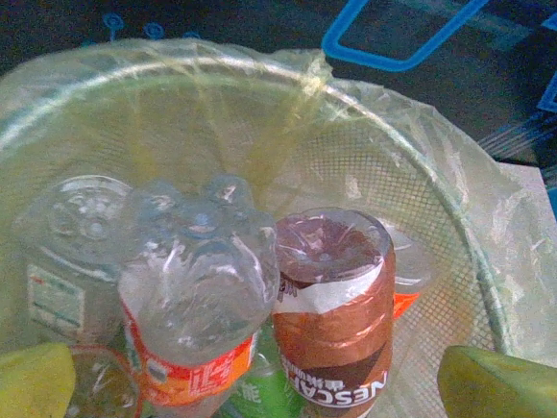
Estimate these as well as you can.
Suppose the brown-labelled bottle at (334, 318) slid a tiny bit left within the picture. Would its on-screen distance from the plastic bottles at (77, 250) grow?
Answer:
no
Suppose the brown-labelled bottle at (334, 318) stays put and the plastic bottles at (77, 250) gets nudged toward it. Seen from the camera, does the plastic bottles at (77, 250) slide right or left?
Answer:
right
